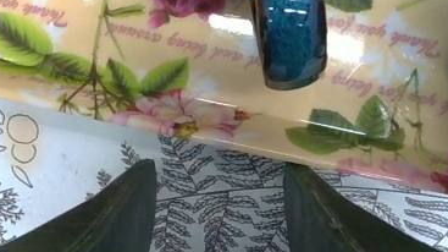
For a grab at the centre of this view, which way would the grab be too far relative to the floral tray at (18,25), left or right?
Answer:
Right
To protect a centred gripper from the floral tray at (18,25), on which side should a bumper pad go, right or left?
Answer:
Left
